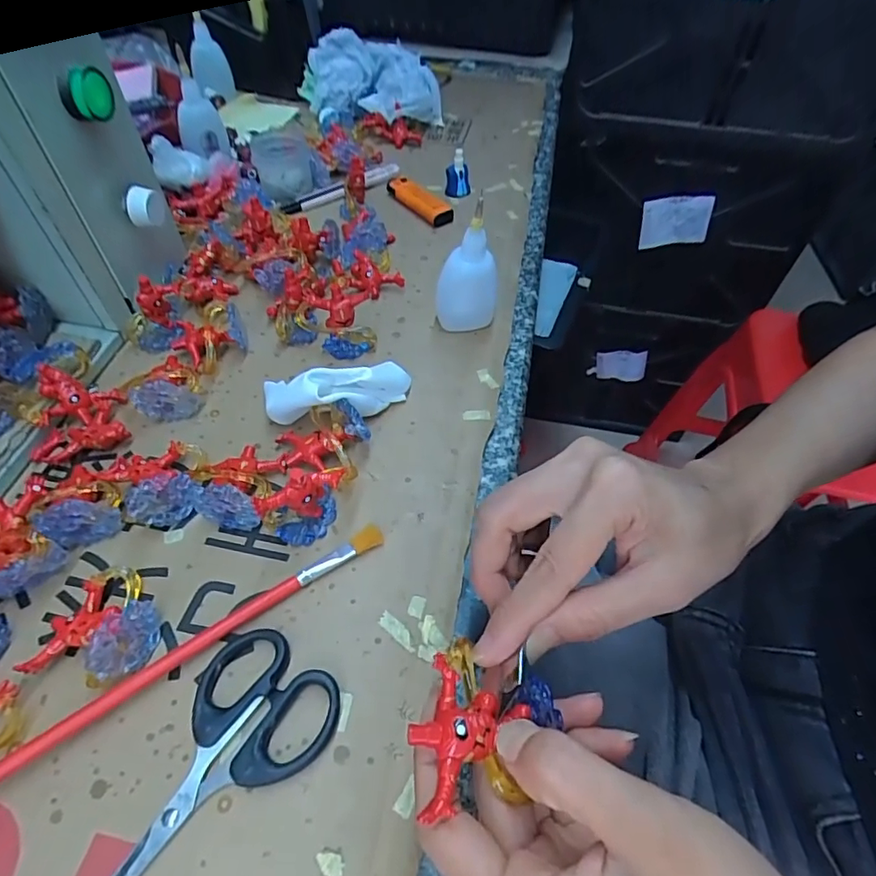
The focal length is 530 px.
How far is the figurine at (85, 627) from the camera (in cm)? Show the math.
Opposite edges: (17, 672), (135, 570)
True size ≈ 7.6 cm
Apparent size = √((135 - 17)² + (672 - 570)²) = 156 px
Depth = focal length · true size / apparent size = 530 · 7.6 / 156 = 25.8 cm
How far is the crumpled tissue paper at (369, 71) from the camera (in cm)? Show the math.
Opposite edges: (298, 91), (440, 95)
True size ≈ 16.2 cm
Apparent size = √((440 - 298)² + (95 - 91)²) = 142 px
Depth = focal length · true size / apparent size = 530 · 16.2 / 142 = 60.5 cm
